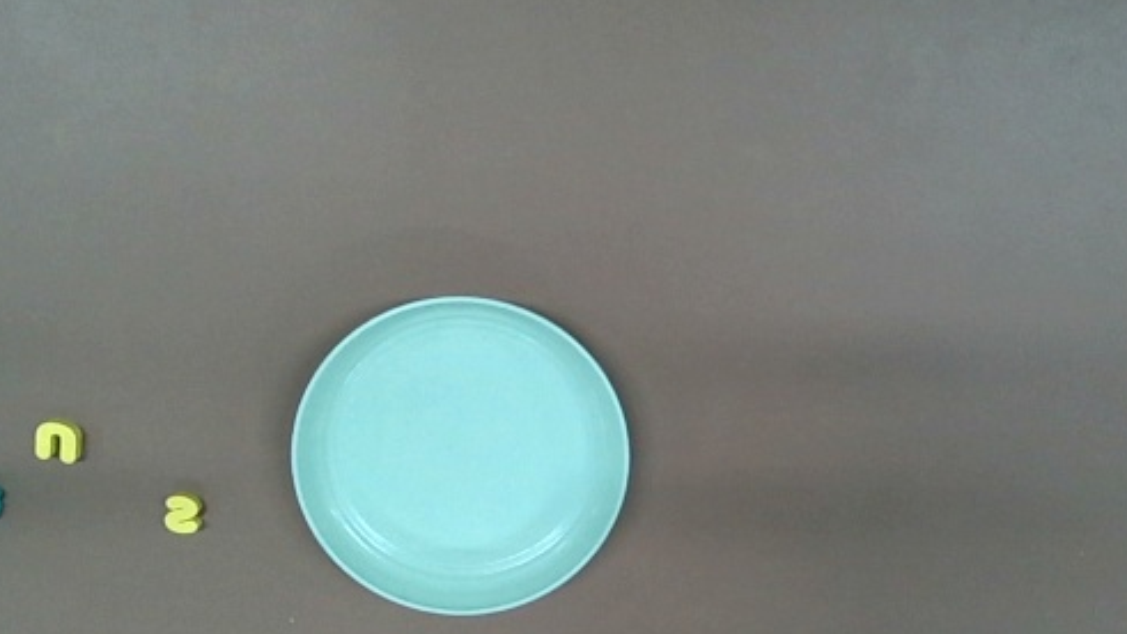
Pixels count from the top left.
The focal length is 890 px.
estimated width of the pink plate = Not in view.
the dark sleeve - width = No dark sleeve visible.
